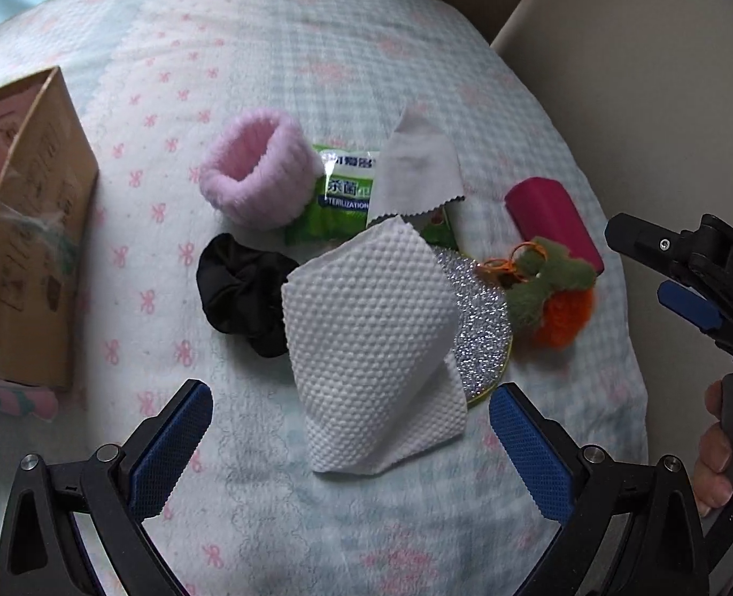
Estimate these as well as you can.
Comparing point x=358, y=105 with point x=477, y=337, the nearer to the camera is point x=477, y=337.
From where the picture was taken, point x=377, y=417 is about 145mm away.
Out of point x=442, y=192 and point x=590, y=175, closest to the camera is point x=442, y=192.
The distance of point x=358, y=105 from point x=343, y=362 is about 228mm.
